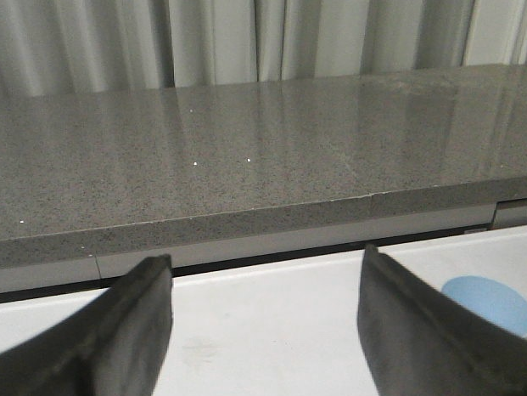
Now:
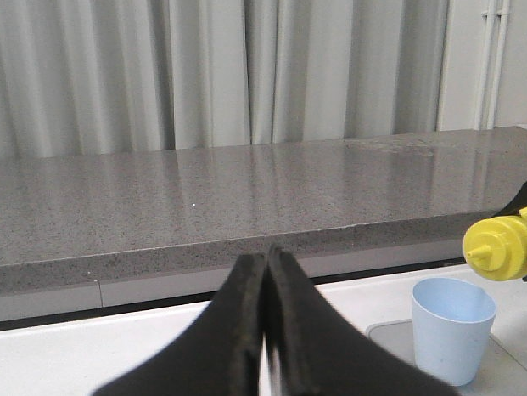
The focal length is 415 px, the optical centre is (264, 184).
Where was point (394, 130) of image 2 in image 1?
[415, 64]
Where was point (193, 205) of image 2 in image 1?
[195, 164]
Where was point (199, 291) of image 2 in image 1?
[204, 261]
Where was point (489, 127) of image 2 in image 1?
[521, 61]
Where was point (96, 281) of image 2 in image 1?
[91, 255]
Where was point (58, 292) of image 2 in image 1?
[51, 266]
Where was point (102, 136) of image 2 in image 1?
[94, 72]
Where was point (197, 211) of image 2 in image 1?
[199, 172]
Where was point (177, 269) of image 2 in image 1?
[178, 242]
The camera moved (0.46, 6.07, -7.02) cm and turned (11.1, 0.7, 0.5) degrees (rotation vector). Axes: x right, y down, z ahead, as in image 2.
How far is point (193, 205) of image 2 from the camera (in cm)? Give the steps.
Match in image 1: (195, 164)
Lens distortion: small
With the camera's turn undone = (195, 164) rotated by (-11.1, -0.7, -0.5) degrees = (189, 246)
Disparity in y = 246 - 205 = 41 px
Pixels from centre = 246 - 184 = 62 px
Depth = (focal length · move down - pixels from centre · move ahead) / disparity = (415 · 6.07 - 62 · (-7.02)) / 41 = (2519.05 - (-435.24)) / 41 = 2954.29 / 41 = 72.1 cm
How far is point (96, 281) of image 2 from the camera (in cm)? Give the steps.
Match in image 1: (91, 255)
Lens distortion: small
With the camera's turn undone = (91, 255) rotated by (-11.1, -0.7, -0.5) degrees = (76, 344)
Disparity in y = 344 - 281 = 63 px
Pixels from centre = 344 - 184 = 160 px
Depth = (focal length · move down - pixels from centre · move ahead) / disparity = (415 · 6.07 - 160 · (-7.02)) / 63 = (2519.05 - (-1123.2)) / 63 = 3642.25 / 63 = 57.8 cm
